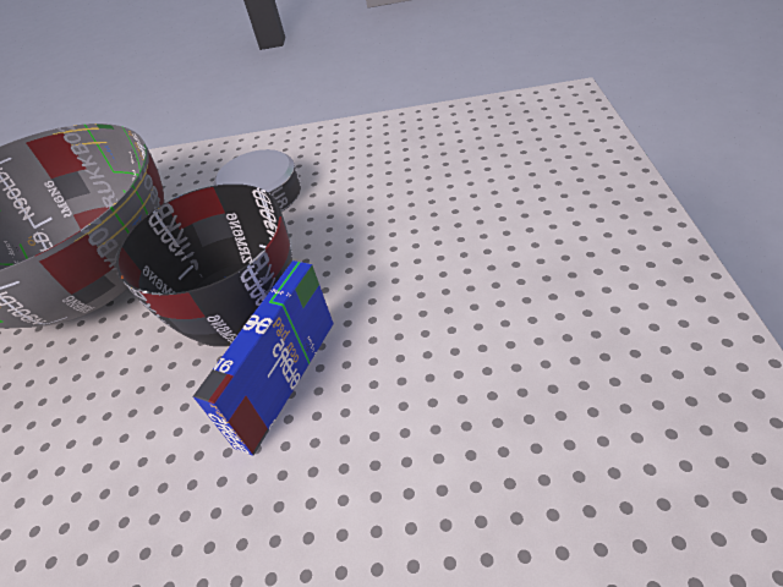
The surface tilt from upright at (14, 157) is 3°.
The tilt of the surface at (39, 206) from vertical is 31°.
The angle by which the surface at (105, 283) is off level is 63°.
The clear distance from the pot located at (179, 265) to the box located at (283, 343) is 1.5 centimetres.
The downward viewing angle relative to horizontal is 46°.
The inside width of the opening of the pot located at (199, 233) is 12.3 centimetres.
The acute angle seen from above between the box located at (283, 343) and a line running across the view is 67°.
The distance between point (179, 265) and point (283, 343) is 16.1 centimetres.
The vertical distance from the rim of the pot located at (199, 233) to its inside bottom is 7.5 centimetres.
